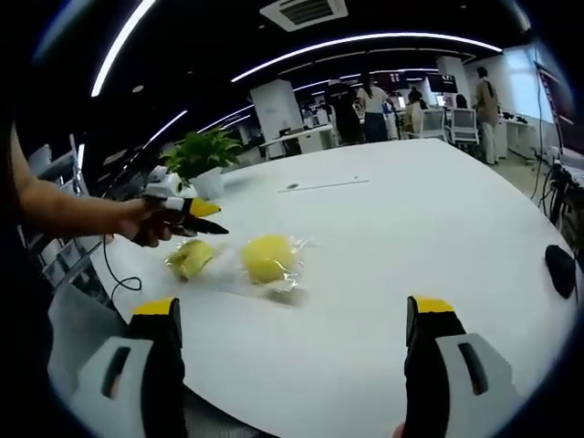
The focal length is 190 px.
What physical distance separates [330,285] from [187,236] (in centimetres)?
30.5

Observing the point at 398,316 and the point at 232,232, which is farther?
the point at 232,232

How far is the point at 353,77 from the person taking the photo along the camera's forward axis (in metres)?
4.065

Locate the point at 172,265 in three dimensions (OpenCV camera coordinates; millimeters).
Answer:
(-253, 101, 334)

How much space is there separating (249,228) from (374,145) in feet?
2.684

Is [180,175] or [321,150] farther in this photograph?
[321,150]

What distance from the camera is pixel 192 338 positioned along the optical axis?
0.203 meters

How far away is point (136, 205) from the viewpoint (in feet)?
0.875

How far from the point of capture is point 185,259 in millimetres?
332

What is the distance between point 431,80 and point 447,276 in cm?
335.2

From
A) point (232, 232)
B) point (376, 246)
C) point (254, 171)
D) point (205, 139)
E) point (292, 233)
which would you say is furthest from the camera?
point (254, 171)

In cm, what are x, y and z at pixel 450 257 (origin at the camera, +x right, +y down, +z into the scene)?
(22.2, 5.9, 20.1)

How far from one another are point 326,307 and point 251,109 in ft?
19.257

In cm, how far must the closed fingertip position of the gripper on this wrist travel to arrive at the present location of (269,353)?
11.3

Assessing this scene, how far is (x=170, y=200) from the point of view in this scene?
279 mm

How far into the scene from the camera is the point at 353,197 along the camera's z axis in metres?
0.448

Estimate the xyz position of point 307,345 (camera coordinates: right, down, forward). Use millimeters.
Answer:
(14, 139, 173)

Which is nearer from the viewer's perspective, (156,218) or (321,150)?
(156,218)

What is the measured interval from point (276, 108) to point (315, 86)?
136.3 cm

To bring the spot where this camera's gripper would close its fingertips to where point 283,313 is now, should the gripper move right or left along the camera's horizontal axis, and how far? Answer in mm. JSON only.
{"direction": "left", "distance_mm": 24}

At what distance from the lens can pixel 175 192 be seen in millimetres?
338

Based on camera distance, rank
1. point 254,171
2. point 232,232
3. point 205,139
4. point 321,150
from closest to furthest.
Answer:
1. point 232,232
2. point 205,139
3. point 254,171
4. point 321,150

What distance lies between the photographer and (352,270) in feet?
0.832

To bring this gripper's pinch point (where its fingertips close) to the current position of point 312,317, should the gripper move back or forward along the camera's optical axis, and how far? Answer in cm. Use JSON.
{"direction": "forward", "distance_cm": 7.8}

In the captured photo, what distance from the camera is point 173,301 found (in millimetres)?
88

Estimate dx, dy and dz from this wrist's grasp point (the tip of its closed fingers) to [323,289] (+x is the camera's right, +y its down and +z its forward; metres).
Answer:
(0.028, 0.041, 0.112)

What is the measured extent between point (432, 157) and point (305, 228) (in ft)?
1.902
